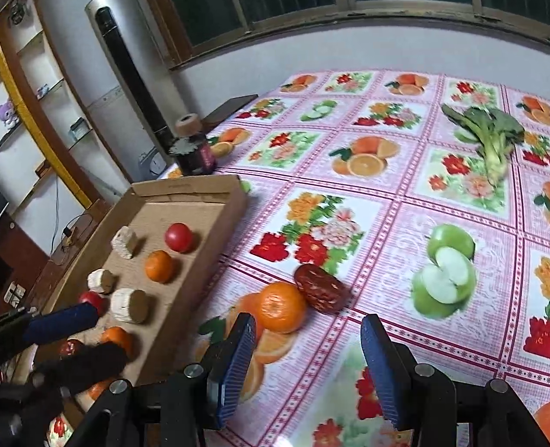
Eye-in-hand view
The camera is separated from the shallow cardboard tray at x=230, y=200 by 26 cm.
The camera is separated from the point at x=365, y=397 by 13 cm.
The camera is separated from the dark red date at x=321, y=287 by 18 cm.
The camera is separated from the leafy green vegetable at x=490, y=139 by 22 cm.
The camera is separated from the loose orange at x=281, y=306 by 17 cm.
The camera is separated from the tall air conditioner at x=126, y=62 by 133 cm.
